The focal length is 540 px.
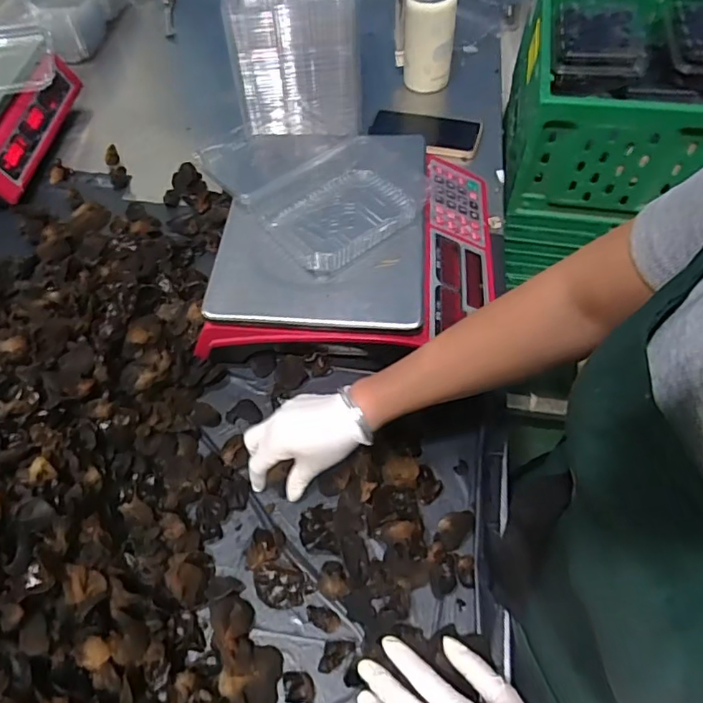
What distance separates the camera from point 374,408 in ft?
1.569

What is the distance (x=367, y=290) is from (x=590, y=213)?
1.425 feet

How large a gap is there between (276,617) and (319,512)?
10.0 cm

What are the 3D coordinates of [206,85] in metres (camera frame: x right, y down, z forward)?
(-0.269, -0.490, 0.987)

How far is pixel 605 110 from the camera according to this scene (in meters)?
0.674

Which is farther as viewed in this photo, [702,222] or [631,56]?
[631,56]

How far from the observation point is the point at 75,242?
0.718m

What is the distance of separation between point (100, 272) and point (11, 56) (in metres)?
0.481

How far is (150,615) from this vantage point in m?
0.467

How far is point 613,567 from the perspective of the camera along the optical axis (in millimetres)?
261

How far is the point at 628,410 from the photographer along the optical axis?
264 mm

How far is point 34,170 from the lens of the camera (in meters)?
0.793

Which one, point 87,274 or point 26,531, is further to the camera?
point 87,274

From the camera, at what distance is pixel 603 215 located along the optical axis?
0.803 metres

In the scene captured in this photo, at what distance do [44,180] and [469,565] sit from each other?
0.793 meters

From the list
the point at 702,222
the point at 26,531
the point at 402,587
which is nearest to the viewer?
the point at 702,222

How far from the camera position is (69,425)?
1.714ft

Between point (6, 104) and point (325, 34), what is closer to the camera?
point (325, 34)

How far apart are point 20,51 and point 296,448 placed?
0.840 m

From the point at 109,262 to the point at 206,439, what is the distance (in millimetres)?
292

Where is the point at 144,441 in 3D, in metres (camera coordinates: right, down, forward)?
(-0.217, 0.094, 0.554)

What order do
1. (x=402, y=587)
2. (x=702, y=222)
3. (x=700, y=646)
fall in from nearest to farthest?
(x=700, y=646)
(x=702, y=222)
(x=402, y=587)

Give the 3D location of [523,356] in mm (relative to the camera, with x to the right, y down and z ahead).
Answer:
(135, 4, 443)
